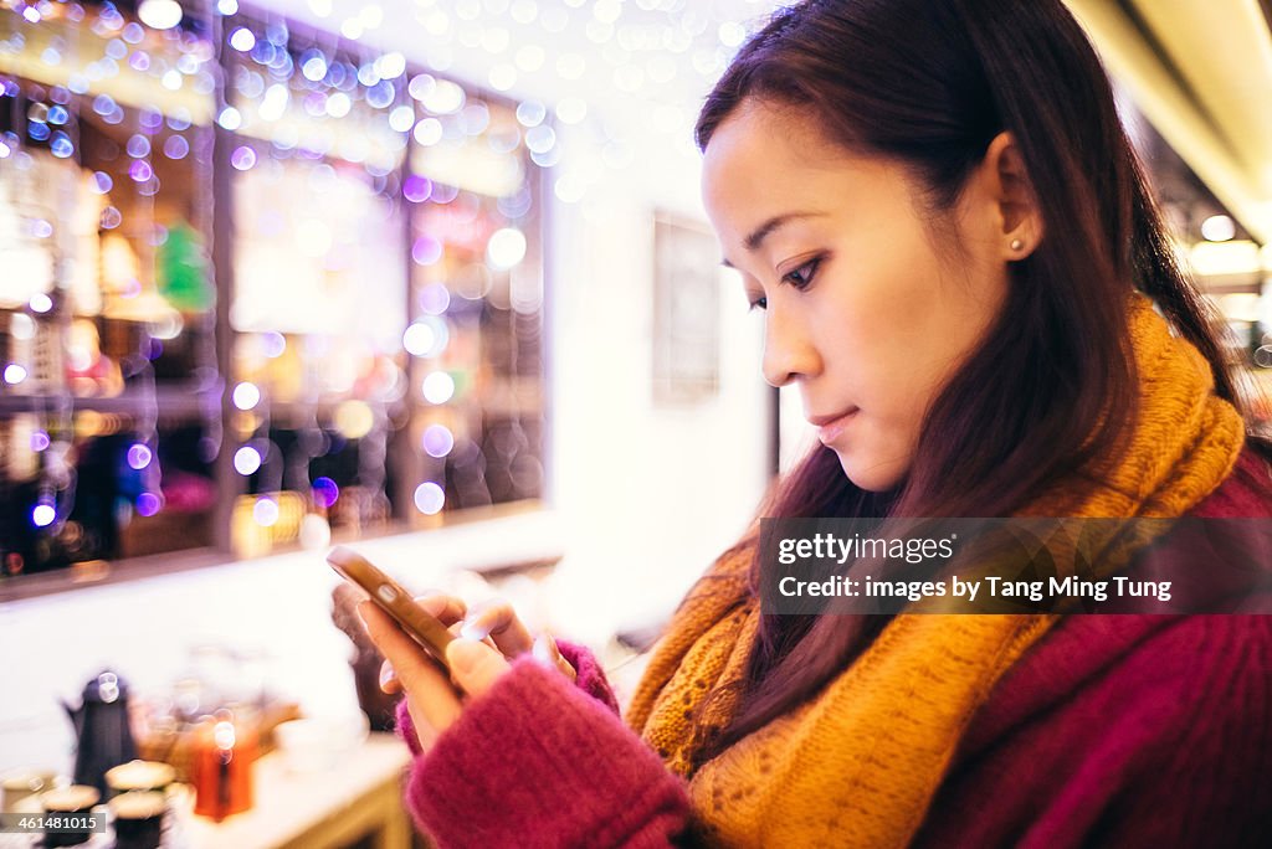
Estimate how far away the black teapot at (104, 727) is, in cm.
122.8
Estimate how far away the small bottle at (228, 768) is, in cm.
127.4
